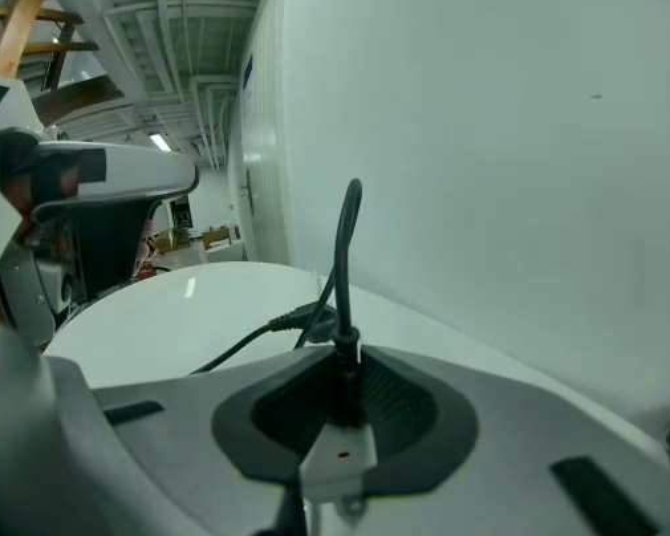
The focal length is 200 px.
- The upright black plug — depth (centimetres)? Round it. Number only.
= 10
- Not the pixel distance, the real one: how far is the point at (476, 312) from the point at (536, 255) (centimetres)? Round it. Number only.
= 9
